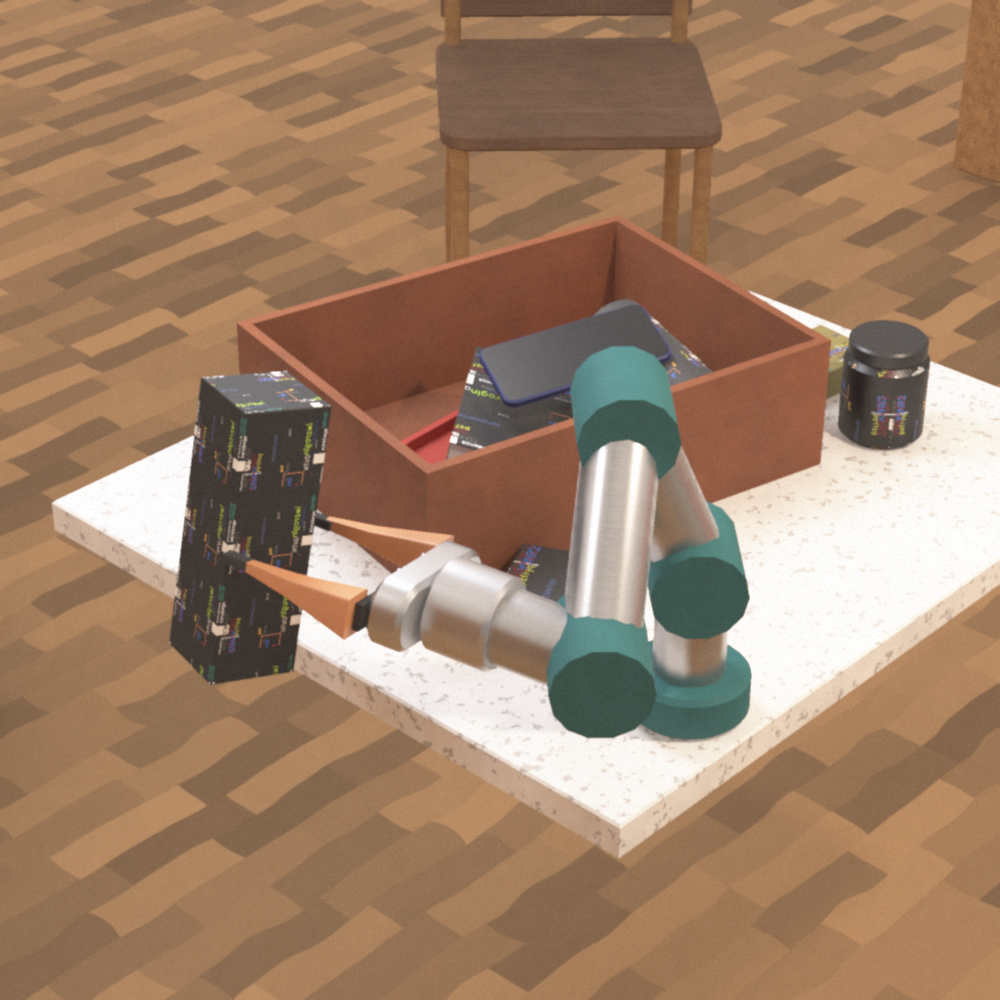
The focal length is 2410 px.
| foreground pick, the spot at pixel (314, 415) vs the jar at (884, 385) | spot at pixel (314, 415) |
| depth reading for the phone at (564, 351) (meters) | 2.0 |
| camera distance the spot at pixel (633, 321) minus the box at (249, 517) (meters) | 0.4 |
| depth reading for the spot at pixel (452, 381) (meters) | 2.2 |
| the spot at pixel (599, 163) z-depth (meters) | 4.8 |
| camera depth of the spot at pixel (179, 466) (meters) | 2.1 |
| direct distance the box at (249, 517)–the spot at pixel (452, 381) (meters) | 0.6 |
